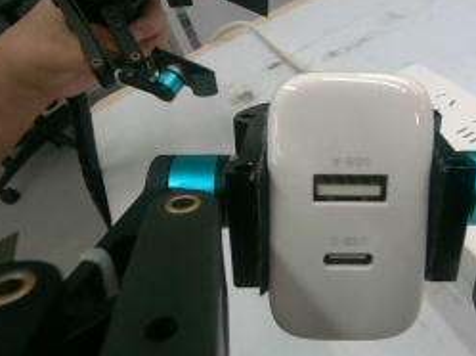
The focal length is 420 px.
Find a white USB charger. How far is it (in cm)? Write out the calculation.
Position in the image: (348, 200)
Endpoints: (350, 73), (350, 337)
Apparent size = 337 - 73 = 264 px
Real size ≈ 5.9 cm
Distance from the camera = focal length * real size / apparent size = 420 * 5.9 / 264 = 9.4 cm
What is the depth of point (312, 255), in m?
0.092
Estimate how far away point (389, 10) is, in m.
0.520
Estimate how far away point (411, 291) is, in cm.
9.3
